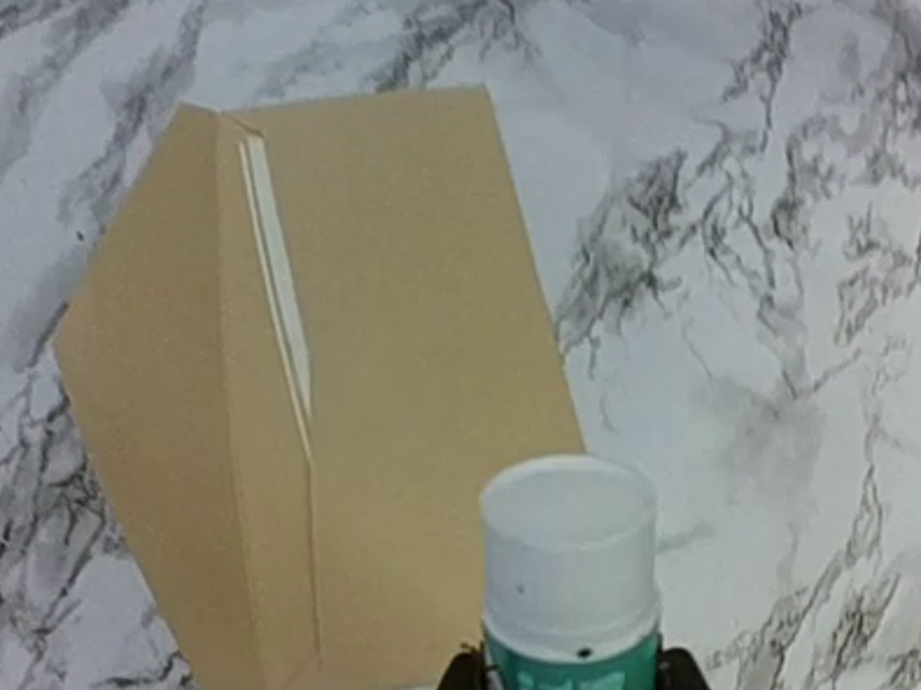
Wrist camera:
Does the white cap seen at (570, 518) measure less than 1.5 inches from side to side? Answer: Yes.
